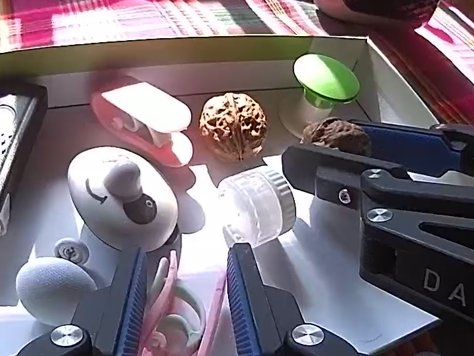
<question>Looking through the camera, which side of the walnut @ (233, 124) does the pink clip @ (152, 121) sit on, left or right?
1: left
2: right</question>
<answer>1: left</answer>
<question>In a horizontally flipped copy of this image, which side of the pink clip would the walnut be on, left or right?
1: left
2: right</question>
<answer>1: left</answer>
